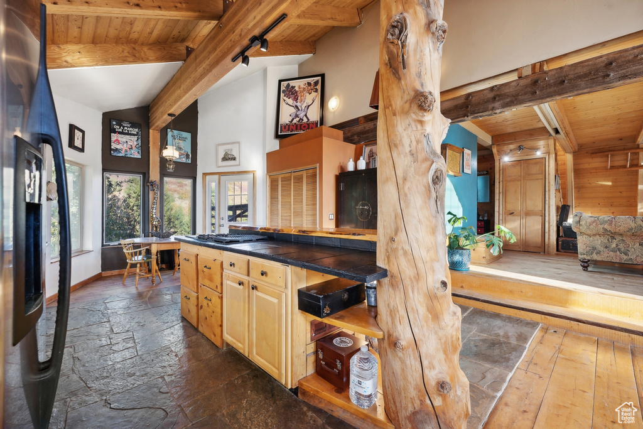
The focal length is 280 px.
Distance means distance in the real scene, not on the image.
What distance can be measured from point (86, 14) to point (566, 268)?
7.08 meters

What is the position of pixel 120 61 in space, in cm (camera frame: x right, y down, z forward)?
(-282, -215, 390)

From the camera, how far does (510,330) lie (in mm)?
2865

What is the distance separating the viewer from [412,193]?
1.41m

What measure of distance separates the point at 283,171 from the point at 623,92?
18.7 ft

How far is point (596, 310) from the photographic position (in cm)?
283

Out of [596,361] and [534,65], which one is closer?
[596,361]

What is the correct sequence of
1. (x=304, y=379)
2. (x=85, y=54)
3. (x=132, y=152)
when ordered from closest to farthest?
(x=304, y=379), (x=85, y=54), (x=132, y=152)

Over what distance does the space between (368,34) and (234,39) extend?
2808 mm

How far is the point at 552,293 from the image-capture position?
308cm

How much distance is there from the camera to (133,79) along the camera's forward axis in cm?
446

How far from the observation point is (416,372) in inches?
54.6

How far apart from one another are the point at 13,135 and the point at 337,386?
1.86m

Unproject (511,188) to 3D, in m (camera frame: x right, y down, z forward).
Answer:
(4.75, -0.64, 6.94)

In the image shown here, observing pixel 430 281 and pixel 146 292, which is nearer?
pixel 430 281

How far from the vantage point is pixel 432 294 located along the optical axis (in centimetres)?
138

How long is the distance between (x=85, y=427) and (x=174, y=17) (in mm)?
3835

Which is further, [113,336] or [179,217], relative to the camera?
[179,217]

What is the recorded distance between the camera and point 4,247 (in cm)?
42

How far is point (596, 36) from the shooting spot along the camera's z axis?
280 centimetres

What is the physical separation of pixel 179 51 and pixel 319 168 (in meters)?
2.82

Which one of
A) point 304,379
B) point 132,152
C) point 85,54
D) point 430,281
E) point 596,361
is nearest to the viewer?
point 430,281

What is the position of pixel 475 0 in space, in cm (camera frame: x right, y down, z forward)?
(201, -280, 363)
